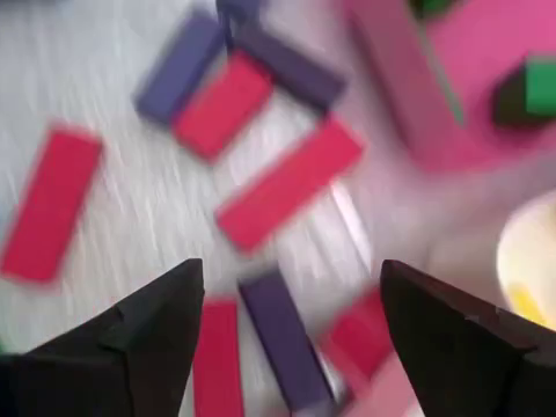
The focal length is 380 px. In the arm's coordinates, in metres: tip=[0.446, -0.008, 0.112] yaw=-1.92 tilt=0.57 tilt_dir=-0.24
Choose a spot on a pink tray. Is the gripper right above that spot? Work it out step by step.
Pink tray: at (489, 33)
Spot straight below the gripper: (290, 280)
Offset right in the picture ≈ 0.129 m
Offset up in the picture ≈ 0.152 m
Picture right, in the arm's axes = (cos(yaw), sin(yaw)) = (cos(-1.92), sin(-1.92)) = (-0.342, -0.940)
Picture up, in the arm's axes = (-sin(yaw), cos(yaw)) = (0.940, -0.342)
Move = offset right × picture right + offset up × picture up = 0.129 × (-0.342, -0.940) + 0.152 × (0.940, -0.342) = (0.099, -0.173) m
Goal = tip + move = (0.446, -0.008) + (0.099, -0.173) = (0.545, -0.181) m
Length of the move = √(0.099² + (-0.173)²) = 0.199 m
Lined up (within 0.02 m)? 0.199 ≥ 0.02, so no
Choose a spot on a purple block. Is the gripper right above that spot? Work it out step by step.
Purple block: at (265, 294)
Spot straight below the gripper: (290, 280)
Offset right in the picture ≈ -0.013 m
Offset up in the picture ≈ -0.008 m
Picture right, in the arm's axes = (cos(yaw), sin(yaw)) = (cos(-1.92), sin(-1.92)) = (-0.342, -0.940)
Picture up, in the arm's axes = (-sin(yaw), cos(yaw)) = (0.940, -0.342)
Move = offset right × picture right + offset up × picture up = -0.013 × (-0.342, -0.940) + (-0.008) × (0.940, -0.342) = (-0.003, 0.015) m
Goal = tip + move = (0.446, -0.008) + (-0.003, 0.015) = (0.443, 0.007) m
Length of the move = √((-0.003)² + 0.015²) = 0.015 m
Lined up (within 0.02 m)? 0.015 < 0.02, so yes
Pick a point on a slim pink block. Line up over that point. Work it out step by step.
Slim pink block: at (36, 247)
Spot straight below the gripper: (290, 280)
Offset right in the picture ≈ -0.139 m
Offset up in the picture ≈ 0.017 m
Picture right, in the arm's axes = (cos(yaw), sin(yaw)) = (cos(-1.92), sin(-1.92)) = (-0.342, -0.940)
Picture up, in the arm's axes = (-sin(yaw), cos(yaw)) = (0.940, -0.342)
Move = offset right × picture right + offset up × picture up = -0.139 × (-0.342, -0.940) + 0.017 × (0.940, -0.342) = (0.064, 0.125) m
Goal = tip + move = (0.446, -0.008) + (0.064, 0.125) = (0.510, 0.117) m
Length of the move = √(0.064² + 0.125²) = 0.140 m
Lined up already (within 0.02 m)? 0.140 ≥ 0.02, so no
